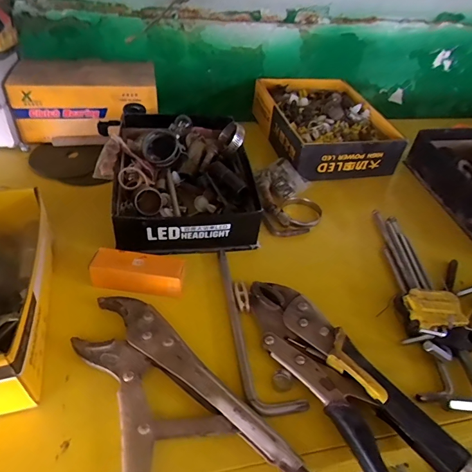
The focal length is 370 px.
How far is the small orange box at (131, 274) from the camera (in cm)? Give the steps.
Opposite edges: (89, 266), (183, 278)
Physical size ≈ 8.8 cm
Size in pixels = √((183 − 89)² + (278 − 266)²) = 95 px
Distance = focal length × physical size ÷ size in pixels = 370 × 8.8 ÷ 95 = 34.3 cm
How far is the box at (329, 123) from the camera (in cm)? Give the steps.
Opposite edges: (263, 129), (398, 131)
Physical size ≈ 20.3 cm
Size in pixels = √((398 − 263)² + (131 − 129)²) = 135 px
Distance = focal length × physical size ÷ size in pixels = 370 × 20.3 ÷ 135 = 55.6 cm
